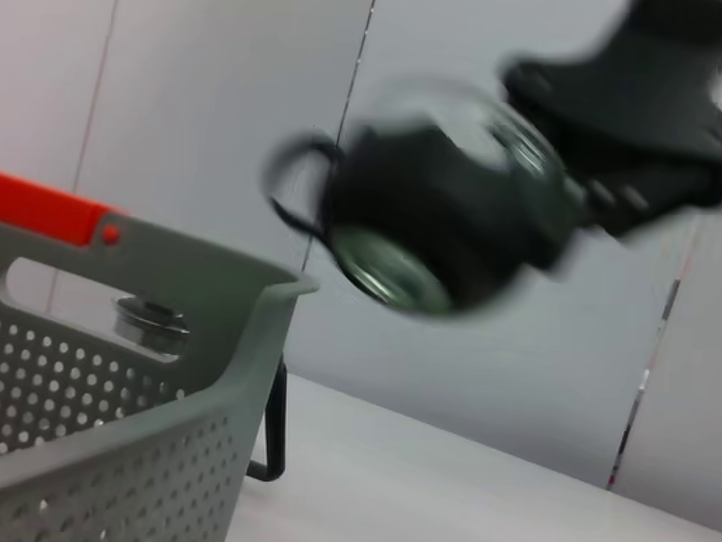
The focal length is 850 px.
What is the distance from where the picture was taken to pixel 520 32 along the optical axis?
2.950 ft

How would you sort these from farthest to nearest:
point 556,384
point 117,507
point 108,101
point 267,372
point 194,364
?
1. point 556,384
2. point 108,101
3. point 194,364
4. point 267,372
5. point 117,507

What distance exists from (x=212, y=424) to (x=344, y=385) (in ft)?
2.169

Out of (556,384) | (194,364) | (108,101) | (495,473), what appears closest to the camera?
(194,364)

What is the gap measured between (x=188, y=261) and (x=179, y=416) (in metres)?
0.154

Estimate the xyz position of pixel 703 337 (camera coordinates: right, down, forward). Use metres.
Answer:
(0.344, 0.067, 0.862)

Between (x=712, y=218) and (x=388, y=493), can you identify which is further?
(x=712, y=218)

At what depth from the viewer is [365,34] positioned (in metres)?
0.944

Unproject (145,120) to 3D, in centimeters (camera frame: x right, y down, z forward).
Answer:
(-16.4, -11.5, 65.8)

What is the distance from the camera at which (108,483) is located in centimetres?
25.0

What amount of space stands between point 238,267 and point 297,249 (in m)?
0.554

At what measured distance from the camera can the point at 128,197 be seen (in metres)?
0.665

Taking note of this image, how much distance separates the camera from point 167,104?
26.68 inches

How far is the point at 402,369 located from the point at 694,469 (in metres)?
0.316

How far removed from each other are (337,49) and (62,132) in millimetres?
391

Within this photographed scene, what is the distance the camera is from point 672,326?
2.854 feet

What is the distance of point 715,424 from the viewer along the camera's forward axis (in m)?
0.861

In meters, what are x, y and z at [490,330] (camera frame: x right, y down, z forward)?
(0.140, 0.065, 0.920)

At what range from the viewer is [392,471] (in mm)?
728

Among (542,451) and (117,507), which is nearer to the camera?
(117,507)

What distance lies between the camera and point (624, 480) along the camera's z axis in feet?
2.910

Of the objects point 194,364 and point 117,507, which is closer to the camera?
point 117,507

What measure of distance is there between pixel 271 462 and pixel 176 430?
331mm
